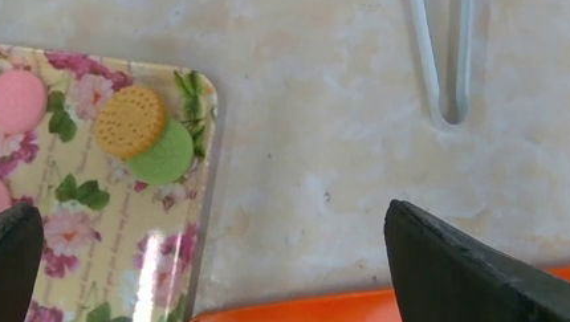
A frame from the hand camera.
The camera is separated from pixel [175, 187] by 36.5 centimeters.
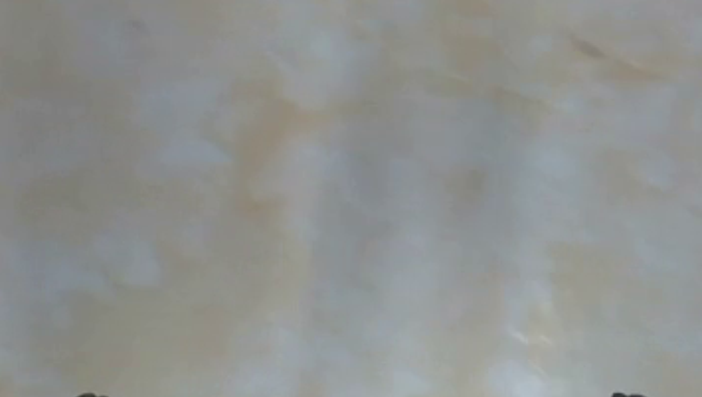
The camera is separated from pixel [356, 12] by 26.0 centimeters.
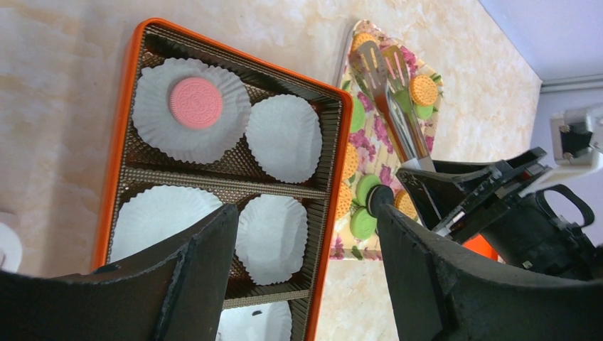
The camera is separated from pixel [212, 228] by 11.2 centimeters.
